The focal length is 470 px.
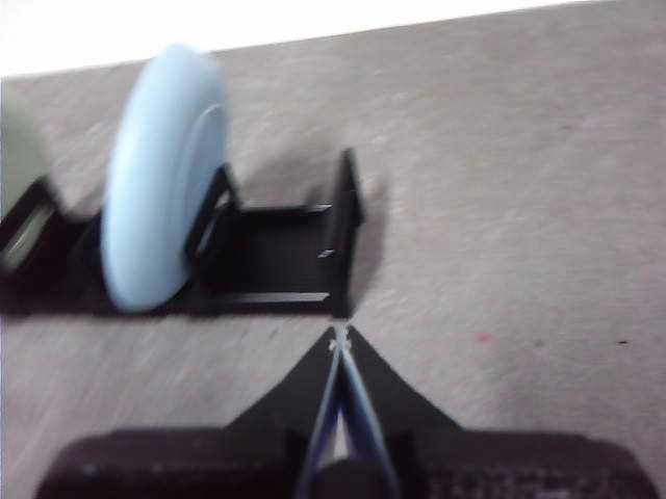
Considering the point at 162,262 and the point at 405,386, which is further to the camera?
the point at 162,262

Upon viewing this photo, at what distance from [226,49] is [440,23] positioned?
0.342 m

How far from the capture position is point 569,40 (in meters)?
0.584

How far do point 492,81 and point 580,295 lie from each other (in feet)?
1.024

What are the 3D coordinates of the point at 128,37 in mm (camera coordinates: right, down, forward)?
(-353, -350, 783)

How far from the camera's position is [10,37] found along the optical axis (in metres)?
0.807

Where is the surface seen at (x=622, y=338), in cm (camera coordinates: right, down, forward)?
(18.9, 6.1, 31.7)

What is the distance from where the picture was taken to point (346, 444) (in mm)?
301

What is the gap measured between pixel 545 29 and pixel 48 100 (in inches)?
29.67

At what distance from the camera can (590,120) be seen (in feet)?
1.554

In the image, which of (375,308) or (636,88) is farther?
(636,88)

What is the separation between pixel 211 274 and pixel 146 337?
0.075 meters

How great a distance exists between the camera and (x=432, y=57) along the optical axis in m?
0.621

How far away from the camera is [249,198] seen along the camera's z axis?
19.67 inches

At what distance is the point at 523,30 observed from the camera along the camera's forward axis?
2.040ft

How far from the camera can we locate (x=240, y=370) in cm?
35.7

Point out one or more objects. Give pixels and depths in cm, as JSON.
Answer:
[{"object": "blue plate", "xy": [157, 172], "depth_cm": 27.8}]

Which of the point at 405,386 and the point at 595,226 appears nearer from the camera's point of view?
the point at 405,386
